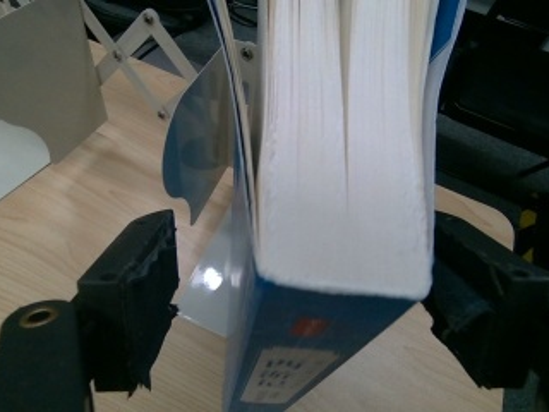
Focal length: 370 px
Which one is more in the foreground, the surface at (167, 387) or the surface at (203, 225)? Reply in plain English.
The nearer one is the surface at (167, 387).

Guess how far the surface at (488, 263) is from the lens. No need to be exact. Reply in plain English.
7 cm or so.

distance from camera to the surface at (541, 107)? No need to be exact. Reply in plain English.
Around 96 cm.

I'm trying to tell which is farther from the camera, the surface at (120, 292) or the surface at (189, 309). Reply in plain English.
The farther one is the surface at (189, 309).

